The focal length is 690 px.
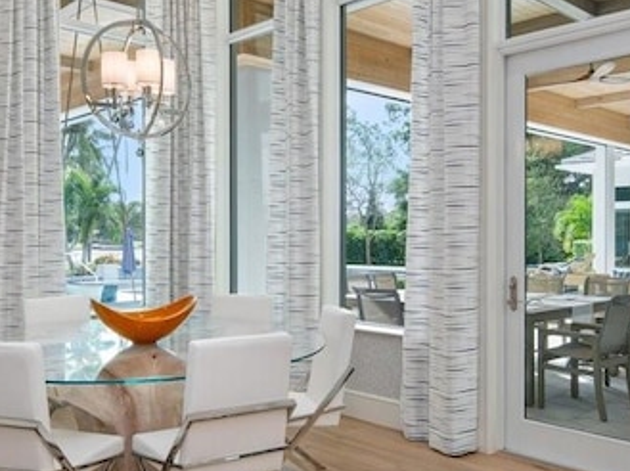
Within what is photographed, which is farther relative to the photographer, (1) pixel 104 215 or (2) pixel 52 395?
(1) pixel 104 215

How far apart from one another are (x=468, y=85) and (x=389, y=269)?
4.49 ft

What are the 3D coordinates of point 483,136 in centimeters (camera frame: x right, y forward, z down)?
(94, 387, -55)

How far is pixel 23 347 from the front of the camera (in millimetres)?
2144

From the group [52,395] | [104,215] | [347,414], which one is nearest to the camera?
[52,395]

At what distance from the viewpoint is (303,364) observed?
496cm

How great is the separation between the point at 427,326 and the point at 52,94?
10.2ft

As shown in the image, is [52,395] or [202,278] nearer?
[52,395]

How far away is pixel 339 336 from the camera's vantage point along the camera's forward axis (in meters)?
3.19

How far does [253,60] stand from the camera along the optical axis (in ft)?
18.4

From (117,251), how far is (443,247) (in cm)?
288

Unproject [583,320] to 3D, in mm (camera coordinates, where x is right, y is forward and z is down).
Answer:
(1392, 3684, 438)

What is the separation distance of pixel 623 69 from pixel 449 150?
945 millimetres

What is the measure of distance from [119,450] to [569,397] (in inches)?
92.3

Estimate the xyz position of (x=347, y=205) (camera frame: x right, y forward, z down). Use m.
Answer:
(0.22, 4.84, -0.21)

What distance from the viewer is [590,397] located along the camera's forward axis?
3.63 metres

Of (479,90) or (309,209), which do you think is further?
(309,209)

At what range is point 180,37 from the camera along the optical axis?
18.5 feet

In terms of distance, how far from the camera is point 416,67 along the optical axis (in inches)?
161

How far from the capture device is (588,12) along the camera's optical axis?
353 cm

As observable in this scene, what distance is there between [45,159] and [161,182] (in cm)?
100

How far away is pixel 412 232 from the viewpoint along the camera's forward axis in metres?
4.17

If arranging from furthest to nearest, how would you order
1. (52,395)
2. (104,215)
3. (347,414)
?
(104,215), (347,414), (52,395)
